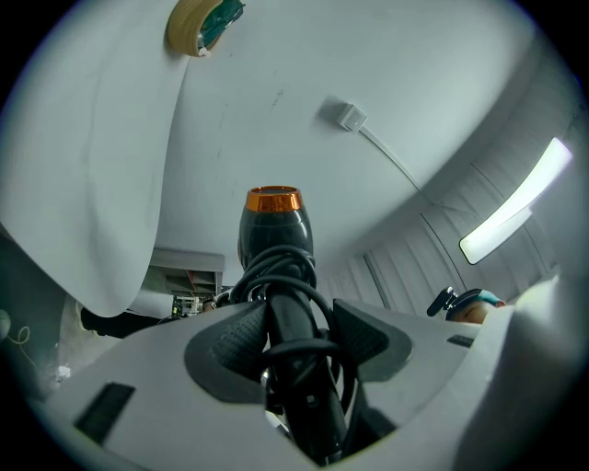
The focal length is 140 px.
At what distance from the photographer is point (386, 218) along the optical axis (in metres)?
1.120

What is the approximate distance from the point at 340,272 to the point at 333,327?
6.917 feet

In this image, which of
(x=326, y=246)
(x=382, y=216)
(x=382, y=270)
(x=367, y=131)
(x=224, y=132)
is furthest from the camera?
(x=382, y=270)

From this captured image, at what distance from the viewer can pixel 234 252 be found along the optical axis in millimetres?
1048

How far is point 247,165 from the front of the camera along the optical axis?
0.539 meters

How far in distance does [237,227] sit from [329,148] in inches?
26.83

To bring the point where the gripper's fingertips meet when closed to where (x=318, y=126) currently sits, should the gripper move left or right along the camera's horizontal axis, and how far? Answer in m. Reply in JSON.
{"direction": "right", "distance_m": 0.081}

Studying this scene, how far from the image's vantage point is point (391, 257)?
4.668 ft

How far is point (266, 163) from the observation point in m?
0.554

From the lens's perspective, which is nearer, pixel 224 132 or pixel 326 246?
pixel 224 132

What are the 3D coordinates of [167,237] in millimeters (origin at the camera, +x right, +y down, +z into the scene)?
(-870, 22, 735)

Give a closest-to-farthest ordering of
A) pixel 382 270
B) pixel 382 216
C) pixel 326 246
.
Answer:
pixel 382 216 < pixel 326 246 < pixel 382 270

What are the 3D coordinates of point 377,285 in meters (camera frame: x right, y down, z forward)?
(0.996, 0.628, 1.503)

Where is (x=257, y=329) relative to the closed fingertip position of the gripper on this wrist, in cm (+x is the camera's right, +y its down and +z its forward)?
(-3.8, 2.1, -1.7)

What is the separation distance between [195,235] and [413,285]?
198.2 cm

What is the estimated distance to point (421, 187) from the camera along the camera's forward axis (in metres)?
0.853

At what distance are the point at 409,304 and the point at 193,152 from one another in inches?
80.16

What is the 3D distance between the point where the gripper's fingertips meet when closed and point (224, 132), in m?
0.589

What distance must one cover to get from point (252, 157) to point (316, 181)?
1.087ft

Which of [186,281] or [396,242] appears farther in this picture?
[396,242]

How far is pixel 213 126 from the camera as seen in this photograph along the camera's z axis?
0.378 m

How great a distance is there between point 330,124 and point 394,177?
0.563m

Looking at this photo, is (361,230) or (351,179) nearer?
(351,179)

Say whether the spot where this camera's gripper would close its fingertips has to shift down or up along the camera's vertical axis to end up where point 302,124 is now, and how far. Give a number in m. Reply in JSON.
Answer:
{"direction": "up", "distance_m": 0.474}

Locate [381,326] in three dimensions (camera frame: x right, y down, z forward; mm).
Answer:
(48, 52, 63)

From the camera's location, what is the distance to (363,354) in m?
0.067

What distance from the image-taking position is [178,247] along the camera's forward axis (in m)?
0.840
